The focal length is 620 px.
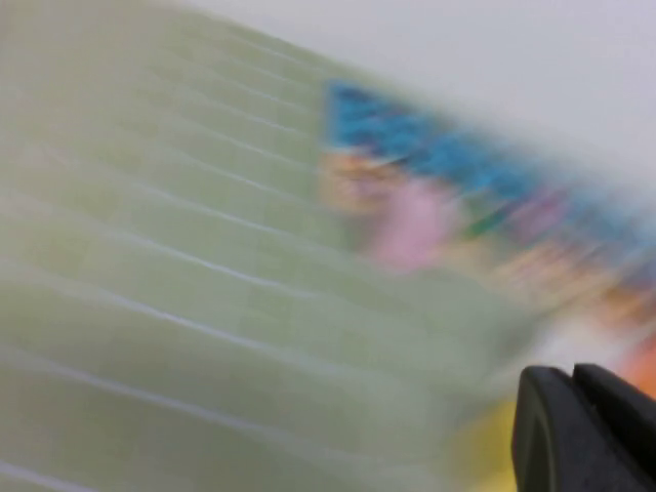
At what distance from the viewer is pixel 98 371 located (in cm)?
23.1

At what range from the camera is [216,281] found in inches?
11.60

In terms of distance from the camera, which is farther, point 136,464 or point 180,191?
point 180,191

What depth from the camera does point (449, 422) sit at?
28.7 cm

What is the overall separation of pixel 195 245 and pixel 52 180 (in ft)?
0.257

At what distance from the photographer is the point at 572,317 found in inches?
15.14

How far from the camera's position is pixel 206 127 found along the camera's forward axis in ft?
1.350

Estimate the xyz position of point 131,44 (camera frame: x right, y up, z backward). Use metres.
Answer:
(-0.153, 0.160, -0.484)

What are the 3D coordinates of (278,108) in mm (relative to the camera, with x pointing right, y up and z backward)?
(-39, 108, -468)

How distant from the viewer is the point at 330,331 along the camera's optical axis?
0.298 metres

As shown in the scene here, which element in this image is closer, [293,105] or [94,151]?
[94,151]

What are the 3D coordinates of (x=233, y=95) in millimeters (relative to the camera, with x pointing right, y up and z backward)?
(-72, 116, -462)

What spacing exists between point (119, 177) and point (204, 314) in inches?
4.21

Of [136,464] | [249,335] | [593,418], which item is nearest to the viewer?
[593,418]

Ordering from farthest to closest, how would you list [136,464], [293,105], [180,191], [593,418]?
[293,105], [180,191], [136,464], [593,418]

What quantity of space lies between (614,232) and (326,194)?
258 millimetres

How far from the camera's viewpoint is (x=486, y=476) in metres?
0.273

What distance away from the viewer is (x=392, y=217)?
1.238ft

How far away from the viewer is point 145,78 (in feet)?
1.452

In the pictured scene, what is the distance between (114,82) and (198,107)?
57 millimetres

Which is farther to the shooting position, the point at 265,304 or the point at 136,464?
the point at 265,304

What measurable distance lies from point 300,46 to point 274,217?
0.290 metres

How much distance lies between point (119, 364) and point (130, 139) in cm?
17.6
